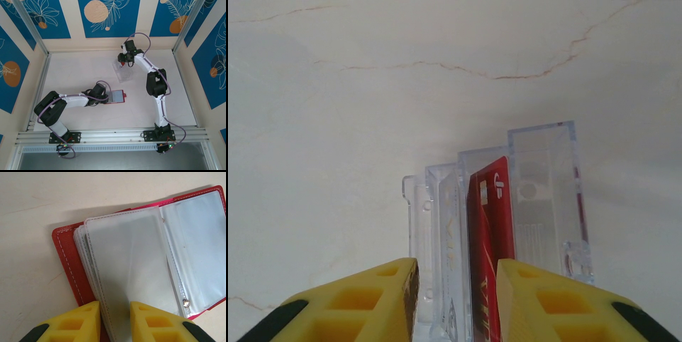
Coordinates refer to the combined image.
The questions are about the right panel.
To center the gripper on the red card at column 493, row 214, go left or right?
Right.
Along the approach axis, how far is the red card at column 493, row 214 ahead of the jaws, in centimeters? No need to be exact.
3cm.
